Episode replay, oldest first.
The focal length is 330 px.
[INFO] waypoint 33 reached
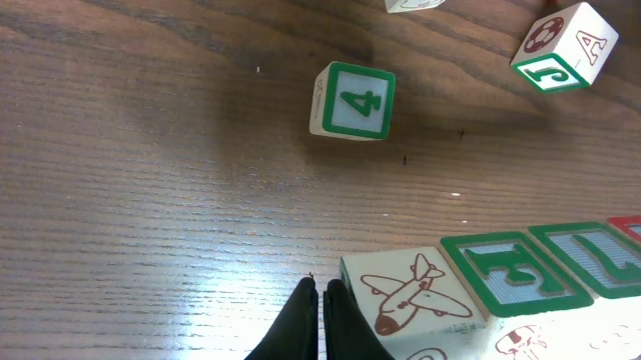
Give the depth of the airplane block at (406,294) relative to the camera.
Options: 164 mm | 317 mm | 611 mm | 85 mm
85 mm
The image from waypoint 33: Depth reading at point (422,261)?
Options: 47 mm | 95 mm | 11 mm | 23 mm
95 mm
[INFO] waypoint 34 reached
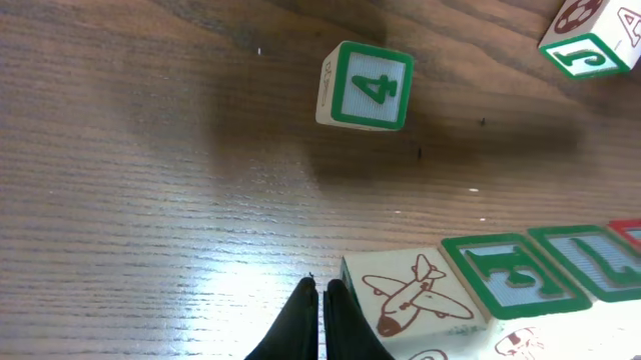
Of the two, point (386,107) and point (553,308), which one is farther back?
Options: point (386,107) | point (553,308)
point (386,107)
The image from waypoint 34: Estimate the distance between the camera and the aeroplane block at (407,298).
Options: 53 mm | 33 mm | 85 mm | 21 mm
85 mm
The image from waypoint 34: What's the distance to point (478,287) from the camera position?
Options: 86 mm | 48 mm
86 mm
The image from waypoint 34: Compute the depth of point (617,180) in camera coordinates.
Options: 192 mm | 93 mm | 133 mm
192 mm
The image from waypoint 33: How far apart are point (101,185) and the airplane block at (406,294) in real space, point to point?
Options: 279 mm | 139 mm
139 mm
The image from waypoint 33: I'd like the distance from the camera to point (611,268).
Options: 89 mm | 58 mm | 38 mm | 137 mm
89 mm
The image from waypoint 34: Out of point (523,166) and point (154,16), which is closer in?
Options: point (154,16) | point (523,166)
point (154,16)
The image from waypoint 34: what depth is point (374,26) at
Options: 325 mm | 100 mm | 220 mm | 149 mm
149 mm
